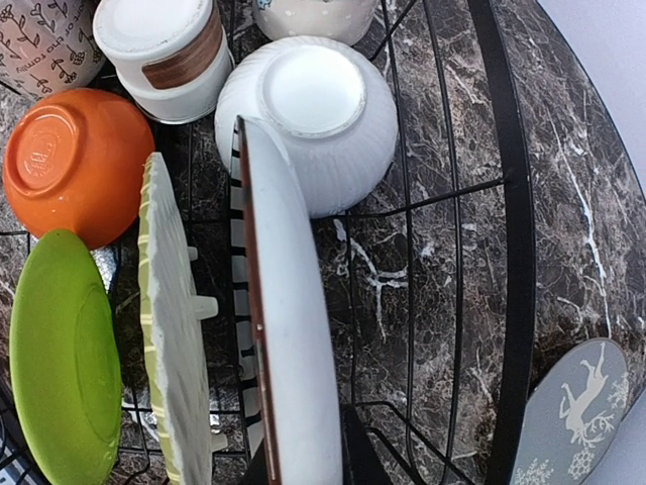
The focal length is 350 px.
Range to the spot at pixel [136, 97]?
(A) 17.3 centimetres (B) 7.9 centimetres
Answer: (A) 17.3 centimetres
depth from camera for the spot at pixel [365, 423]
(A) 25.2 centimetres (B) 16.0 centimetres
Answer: (A) 25.2 centimetres
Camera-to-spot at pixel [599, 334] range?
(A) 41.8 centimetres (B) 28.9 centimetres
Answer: (B) 28.9 centimetres
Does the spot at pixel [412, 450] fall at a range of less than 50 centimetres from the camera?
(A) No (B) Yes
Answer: (B) Yes
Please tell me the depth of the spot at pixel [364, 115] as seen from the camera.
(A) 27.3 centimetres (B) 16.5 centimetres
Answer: (B) 16.5 centimetres
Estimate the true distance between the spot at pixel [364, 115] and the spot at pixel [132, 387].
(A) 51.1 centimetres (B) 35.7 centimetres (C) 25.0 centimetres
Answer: (C) 25.0 centimetres
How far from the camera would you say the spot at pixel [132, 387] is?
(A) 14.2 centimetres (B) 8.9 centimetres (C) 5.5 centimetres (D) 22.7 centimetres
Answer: (D) 22.7 centimetres
